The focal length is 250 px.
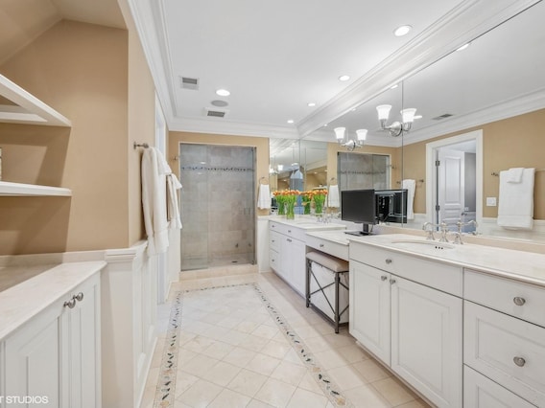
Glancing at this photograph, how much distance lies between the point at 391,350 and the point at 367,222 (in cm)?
117

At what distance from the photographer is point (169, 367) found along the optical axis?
1954 mm

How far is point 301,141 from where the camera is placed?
4.49 meters

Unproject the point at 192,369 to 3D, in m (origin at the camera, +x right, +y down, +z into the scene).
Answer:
(-0.60, 1.25, 1.92)

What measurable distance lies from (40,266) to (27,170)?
51 centimetres

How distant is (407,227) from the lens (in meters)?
2.29

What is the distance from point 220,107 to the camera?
11.8 ft

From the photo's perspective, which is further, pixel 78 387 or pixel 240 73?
pixel 240 73

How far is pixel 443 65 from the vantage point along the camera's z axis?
1.96m

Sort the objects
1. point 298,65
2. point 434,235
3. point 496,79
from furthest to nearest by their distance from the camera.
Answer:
point 298,65 > point 434,235 > point 496,79

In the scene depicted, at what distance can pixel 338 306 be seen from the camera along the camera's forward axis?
2338mm

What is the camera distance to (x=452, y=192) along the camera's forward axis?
1943 millimetres

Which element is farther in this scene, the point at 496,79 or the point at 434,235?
the point at 434,235

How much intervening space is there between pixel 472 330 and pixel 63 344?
5.99 feet

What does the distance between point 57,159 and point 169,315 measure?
2.06 m

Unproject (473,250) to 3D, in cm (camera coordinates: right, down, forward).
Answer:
(126, 29, 158)

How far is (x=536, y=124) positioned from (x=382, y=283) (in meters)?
1.32

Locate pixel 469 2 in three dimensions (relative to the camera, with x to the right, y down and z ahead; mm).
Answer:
(1281, -1310, 1627)

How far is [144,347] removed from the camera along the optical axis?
1806 mm

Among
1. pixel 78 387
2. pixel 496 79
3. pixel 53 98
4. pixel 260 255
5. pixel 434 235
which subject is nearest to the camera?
pixel 78 387

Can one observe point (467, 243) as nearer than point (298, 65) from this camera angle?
Yes

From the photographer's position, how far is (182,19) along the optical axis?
6.15 feet

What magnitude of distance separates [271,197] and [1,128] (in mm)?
3536
